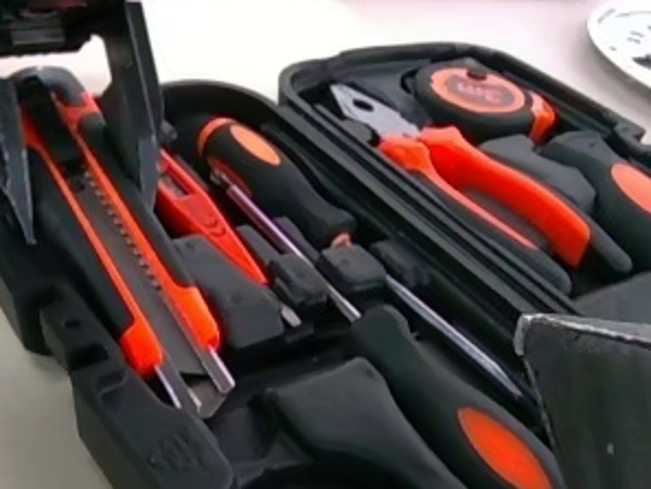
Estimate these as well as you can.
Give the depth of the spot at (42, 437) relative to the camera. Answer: About 23.4 cm.
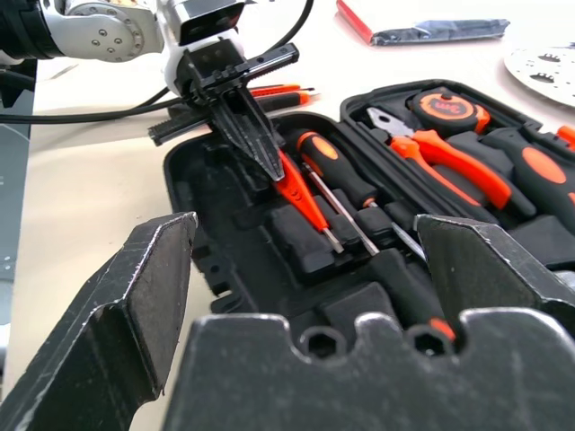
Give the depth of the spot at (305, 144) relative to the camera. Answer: About 27.8 cm.
